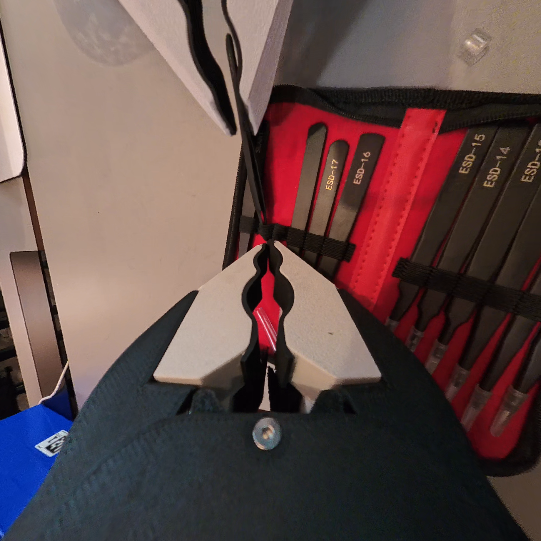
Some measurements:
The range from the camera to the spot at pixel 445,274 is 0.111m.
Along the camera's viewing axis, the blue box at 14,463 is 0.275m out.
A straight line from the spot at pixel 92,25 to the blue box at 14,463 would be 0.460m long.
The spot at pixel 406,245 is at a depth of 0.120m.
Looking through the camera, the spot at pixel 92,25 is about 0.197m away.
